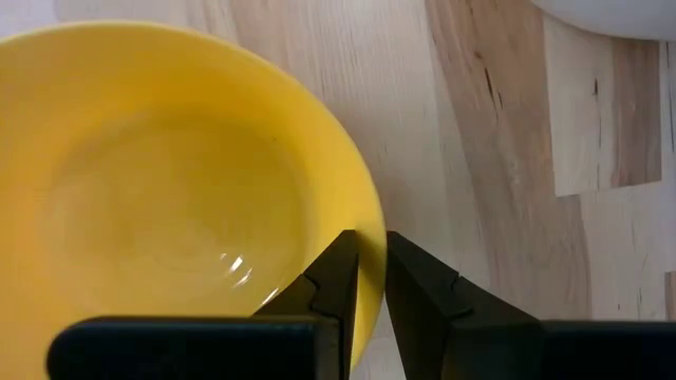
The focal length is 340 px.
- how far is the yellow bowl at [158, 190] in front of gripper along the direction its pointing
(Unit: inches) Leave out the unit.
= 1.0
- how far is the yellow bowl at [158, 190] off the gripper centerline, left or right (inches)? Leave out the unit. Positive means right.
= -3.1
